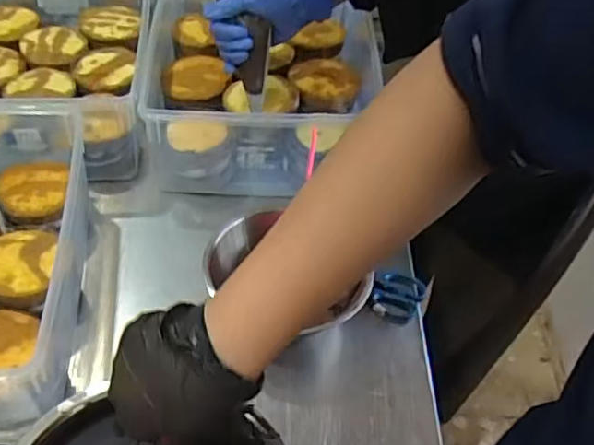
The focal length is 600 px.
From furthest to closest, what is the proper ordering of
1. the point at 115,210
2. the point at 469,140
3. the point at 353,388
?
the point at 115,210 > the point at 353,388 > the point at 469,140

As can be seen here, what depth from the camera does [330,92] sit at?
831mm

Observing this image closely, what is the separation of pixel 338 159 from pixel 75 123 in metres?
0.42

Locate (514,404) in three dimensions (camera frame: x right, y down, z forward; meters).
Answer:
(0.479, 0.410, 1.367)

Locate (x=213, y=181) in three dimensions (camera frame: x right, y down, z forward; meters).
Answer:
(-0.108, -0.049, 0.766)

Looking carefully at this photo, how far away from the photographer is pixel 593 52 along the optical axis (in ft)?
0.98

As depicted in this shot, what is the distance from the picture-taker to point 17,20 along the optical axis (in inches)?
34.28

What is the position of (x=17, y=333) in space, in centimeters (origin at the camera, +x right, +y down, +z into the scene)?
(-26.0, 10.1, 51.9)

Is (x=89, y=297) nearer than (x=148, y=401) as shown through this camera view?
No

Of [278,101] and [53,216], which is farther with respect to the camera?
[278,101]

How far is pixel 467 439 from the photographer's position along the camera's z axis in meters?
1.31

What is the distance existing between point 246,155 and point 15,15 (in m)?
0.45

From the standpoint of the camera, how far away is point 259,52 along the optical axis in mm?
726

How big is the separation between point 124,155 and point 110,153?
0.73 inches

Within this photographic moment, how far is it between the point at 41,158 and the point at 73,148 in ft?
0.20

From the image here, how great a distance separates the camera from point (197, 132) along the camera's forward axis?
29.79 inches

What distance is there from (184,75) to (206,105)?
0.210 ft

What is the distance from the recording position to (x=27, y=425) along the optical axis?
52.2 cm

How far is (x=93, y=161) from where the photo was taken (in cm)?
75.4

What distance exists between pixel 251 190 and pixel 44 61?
349 millimetres

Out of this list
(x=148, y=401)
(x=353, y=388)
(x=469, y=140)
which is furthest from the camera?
(x=353, y=388)

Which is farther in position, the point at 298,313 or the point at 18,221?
the point at 18,221

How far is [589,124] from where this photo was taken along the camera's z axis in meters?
0.31
